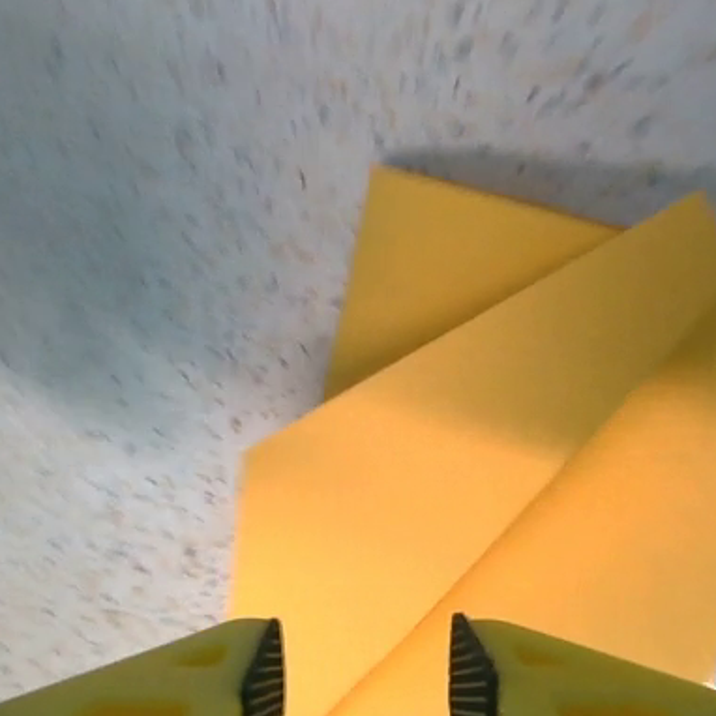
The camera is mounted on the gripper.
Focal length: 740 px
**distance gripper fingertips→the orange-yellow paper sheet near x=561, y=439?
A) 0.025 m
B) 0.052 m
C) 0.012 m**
B) 0.052 m

